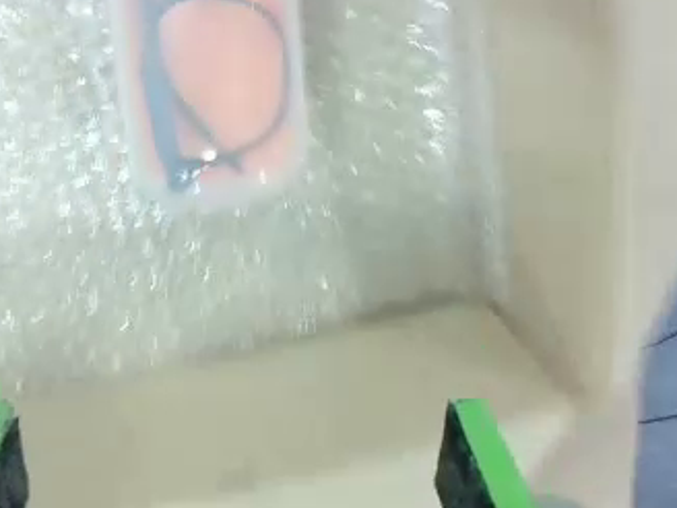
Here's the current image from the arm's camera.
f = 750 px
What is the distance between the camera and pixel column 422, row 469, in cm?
Looks like 23.1 cm.
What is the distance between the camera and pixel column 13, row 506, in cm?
Looks like 12.4 cm.
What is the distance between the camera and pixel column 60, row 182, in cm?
Looks like 26.1 cm.
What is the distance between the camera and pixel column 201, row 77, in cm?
Looks like 23.6 cm.
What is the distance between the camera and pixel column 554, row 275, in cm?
Looks like 24.4 cm.
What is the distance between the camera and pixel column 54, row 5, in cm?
Looks like 23.4 cm.
